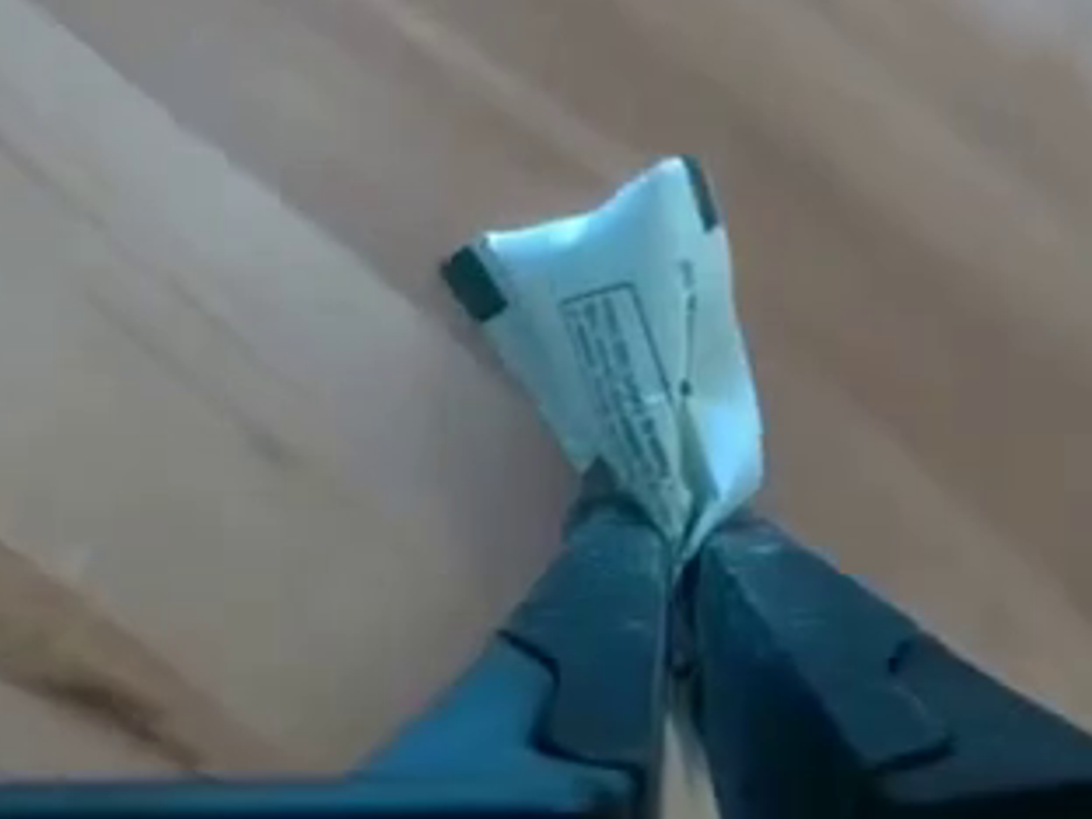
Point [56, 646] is 0.000 m above the table.
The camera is 0.109 m above the table.
